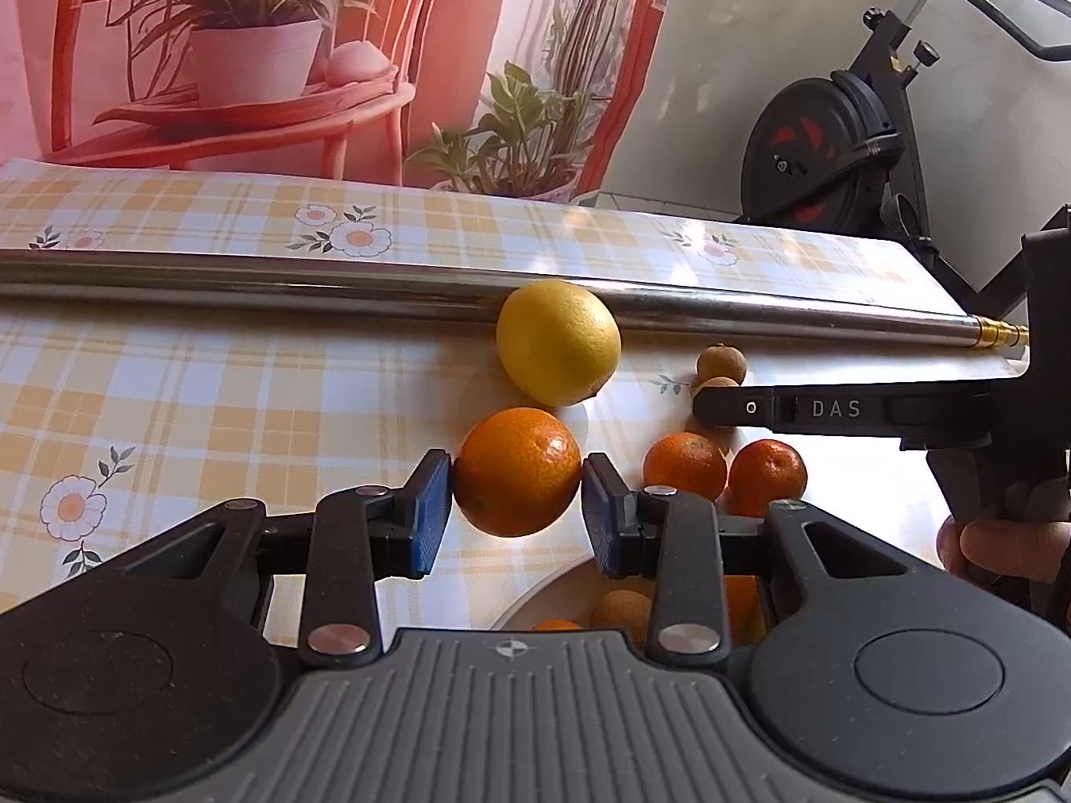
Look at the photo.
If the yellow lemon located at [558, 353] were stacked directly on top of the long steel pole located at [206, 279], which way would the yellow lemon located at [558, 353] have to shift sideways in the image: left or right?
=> left
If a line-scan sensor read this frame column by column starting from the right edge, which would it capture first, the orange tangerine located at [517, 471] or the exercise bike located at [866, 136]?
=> the exercise bike
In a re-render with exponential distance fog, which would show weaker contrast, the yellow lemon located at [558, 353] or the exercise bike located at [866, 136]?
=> the exercise bike
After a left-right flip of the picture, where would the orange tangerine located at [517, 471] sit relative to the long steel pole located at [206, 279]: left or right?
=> left
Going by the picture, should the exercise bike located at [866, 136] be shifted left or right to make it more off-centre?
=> right
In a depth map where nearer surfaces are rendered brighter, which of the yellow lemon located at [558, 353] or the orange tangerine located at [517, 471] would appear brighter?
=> the orange tangerine
